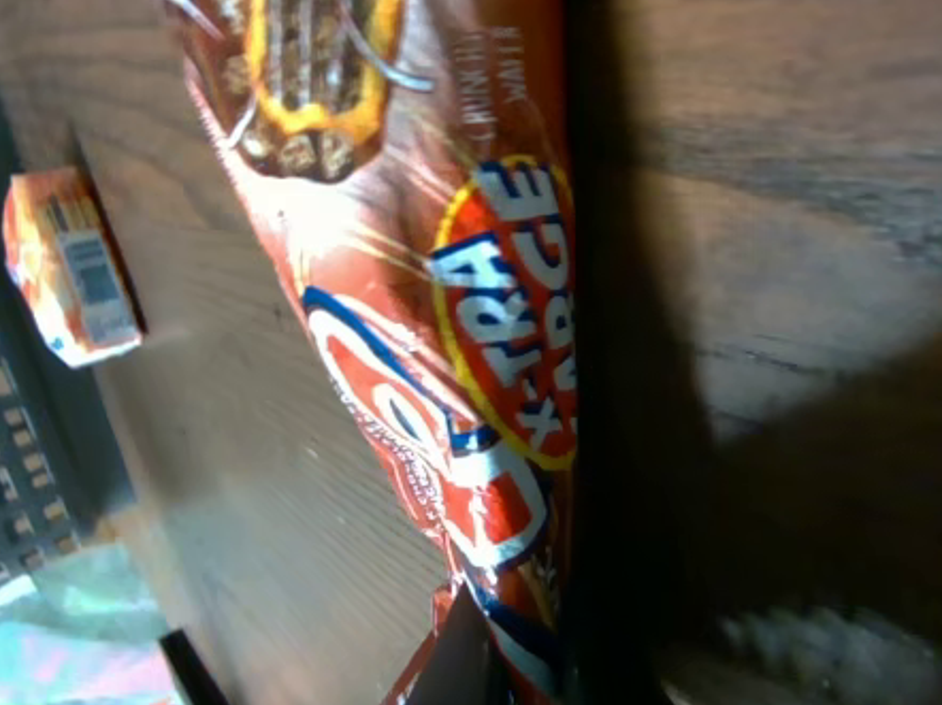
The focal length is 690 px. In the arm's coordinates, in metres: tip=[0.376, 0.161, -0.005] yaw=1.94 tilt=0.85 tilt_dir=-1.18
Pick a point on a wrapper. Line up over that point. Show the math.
Wrapper: pixel (67, 275)
Going straight down, the gripper lands at: (569, 591)
Gap right in the image ≈ -0.256 m
Gap up in the image ≈ -0.010 m (measured in the arm's xy plane; from this camera angle, the point appears above the landing spot)
Image right, in the arm's axes = (cos(yaw), sin(yaw)) = (cos(1.94), sin(1.94)) = (-0.361, 0.933)
Image up, in the arm's axes = (-sin(yaw), cos(yaw)) = (-0.933, -0.361)
Move = gap right · image right + gap up · image up = -0.256 · (-0.361, 0.933) + (-0.010) · (-0.933, -0.361) = (0.102, -0.235) m
Goal = tip + move = (0.376, 0.161) + (0.102, -0.235) = (0.478, -0.074) m
Length of the move = √(0.102² + (-0.235)²) = 0.256 m
Already lined up (within 0.02 m)? 0.256 ≥ 0.02, so no
